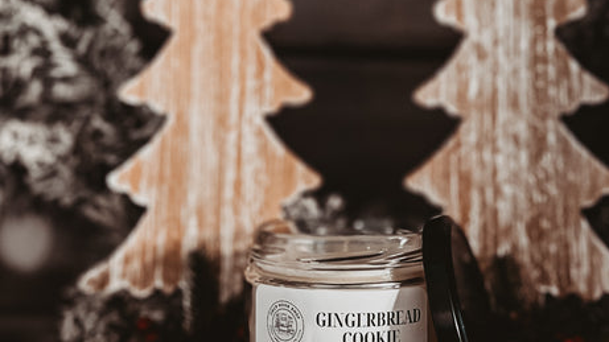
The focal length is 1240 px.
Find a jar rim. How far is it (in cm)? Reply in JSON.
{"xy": [334, 248], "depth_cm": 55.4}
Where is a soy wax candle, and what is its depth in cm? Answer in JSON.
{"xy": [369, 330], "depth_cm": 51.0}
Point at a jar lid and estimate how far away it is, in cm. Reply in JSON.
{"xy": [463, 322], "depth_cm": 51.0}
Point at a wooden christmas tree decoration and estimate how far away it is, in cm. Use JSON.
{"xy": [518, 102], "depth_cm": 61.3}
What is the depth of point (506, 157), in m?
0.612
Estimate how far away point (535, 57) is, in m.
0.616
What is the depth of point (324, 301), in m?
0.510
